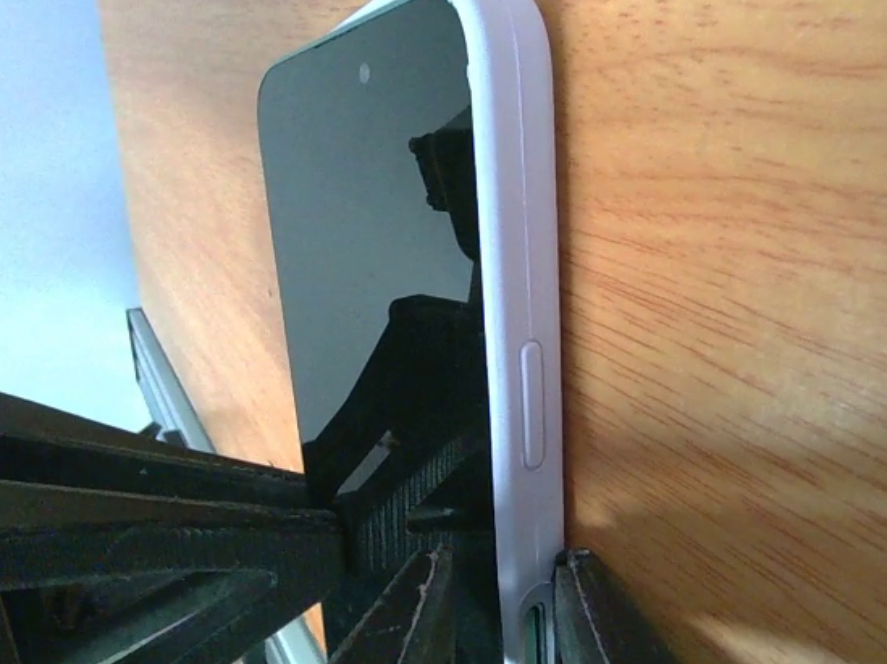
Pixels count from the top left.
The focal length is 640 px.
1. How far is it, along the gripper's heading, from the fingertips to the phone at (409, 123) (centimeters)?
2.5 cm
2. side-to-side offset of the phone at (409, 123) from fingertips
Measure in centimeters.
left by 1.4 cm
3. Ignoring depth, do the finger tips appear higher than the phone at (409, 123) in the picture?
no
